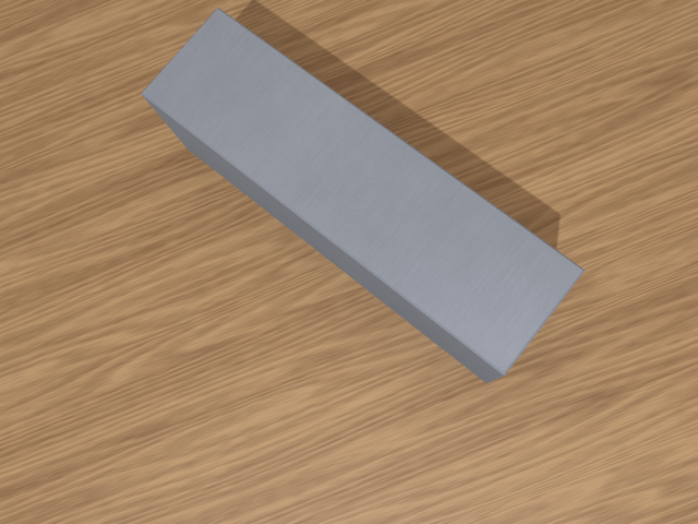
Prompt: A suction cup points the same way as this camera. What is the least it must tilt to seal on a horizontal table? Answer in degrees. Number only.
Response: 14

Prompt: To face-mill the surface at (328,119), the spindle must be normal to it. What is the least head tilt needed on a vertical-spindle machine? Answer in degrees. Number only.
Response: 0

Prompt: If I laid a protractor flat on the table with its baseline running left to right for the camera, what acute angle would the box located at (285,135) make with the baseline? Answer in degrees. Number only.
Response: 39

